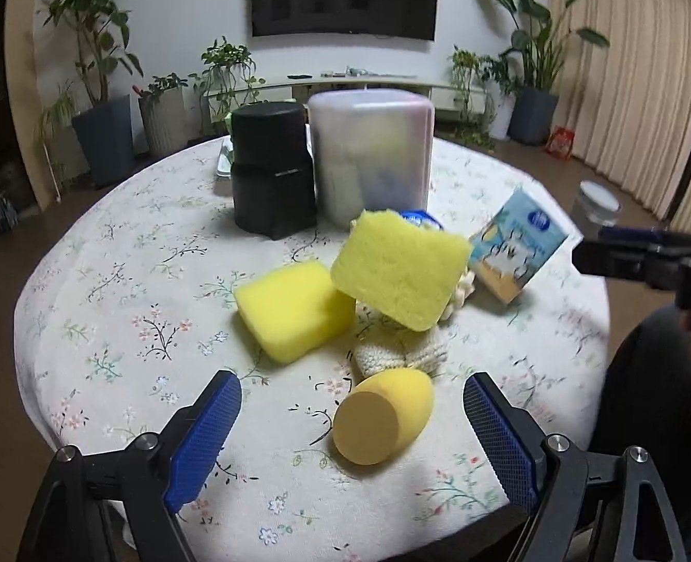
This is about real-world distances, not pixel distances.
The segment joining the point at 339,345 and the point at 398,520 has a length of eleven centimetres.
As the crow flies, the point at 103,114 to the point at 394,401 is two hundred six centimetres.
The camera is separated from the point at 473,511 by twelve centimetres.
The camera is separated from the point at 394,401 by thirteen centimetres.
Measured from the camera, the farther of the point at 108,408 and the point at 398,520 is the point at 108,408.
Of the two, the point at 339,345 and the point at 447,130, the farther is the point at 447,130.
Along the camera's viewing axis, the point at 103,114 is one hundred twenty-four centimetres out.
